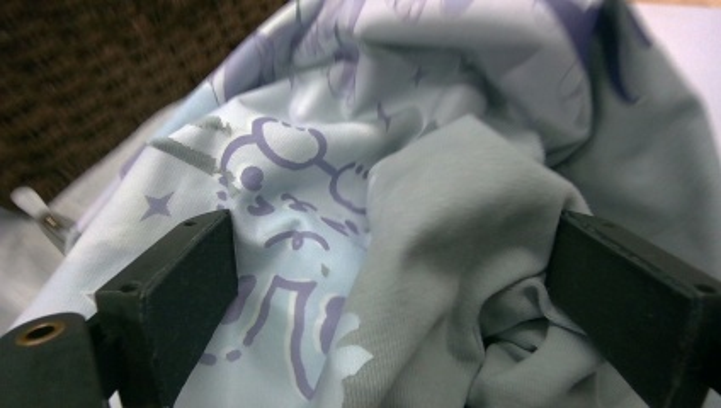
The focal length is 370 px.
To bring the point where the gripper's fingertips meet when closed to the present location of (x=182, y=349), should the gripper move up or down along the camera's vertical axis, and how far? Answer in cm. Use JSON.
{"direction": "down", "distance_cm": 2.2}

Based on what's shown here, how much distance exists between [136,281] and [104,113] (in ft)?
0.697

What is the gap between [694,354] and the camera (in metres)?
0.061

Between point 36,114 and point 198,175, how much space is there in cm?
16.7

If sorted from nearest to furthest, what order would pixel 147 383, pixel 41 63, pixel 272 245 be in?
pixel 147 383 → pixel 272 245 → pixel 41 63

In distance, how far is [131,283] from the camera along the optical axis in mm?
63

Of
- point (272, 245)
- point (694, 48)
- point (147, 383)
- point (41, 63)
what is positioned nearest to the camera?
point (147, 383)

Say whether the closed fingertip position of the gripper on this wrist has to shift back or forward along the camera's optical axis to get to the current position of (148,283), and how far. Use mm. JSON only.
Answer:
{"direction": "back", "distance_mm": 49}

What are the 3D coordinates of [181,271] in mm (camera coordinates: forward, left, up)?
(71, 35, -13)

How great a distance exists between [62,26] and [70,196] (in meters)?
0.091

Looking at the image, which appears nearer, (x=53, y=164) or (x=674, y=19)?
(x=53, y=164)

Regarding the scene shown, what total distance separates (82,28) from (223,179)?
0.587 ft

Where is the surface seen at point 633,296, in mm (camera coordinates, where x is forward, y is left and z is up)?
(70, -52, -18)

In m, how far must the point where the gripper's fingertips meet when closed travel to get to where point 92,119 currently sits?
0.209

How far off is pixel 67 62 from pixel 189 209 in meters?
0.174

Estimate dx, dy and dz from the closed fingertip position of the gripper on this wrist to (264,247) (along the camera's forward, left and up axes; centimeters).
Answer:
(-1.7, 3.3, -0.5)

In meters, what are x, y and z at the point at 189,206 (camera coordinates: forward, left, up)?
(0.096, 0.044, -0.001)

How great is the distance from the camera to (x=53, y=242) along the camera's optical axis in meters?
0.190

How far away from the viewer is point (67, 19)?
0.633 ft

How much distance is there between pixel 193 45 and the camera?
0.866 feet

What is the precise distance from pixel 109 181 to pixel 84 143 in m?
0.030

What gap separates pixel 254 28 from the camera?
306 millimetres

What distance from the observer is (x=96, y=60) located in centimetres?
21.2

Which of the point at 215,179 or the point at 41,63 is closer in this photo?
the point at 215,179

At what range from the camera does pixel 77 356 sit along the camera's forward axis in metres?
0.053

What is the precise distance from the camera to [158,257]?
2.83 inches
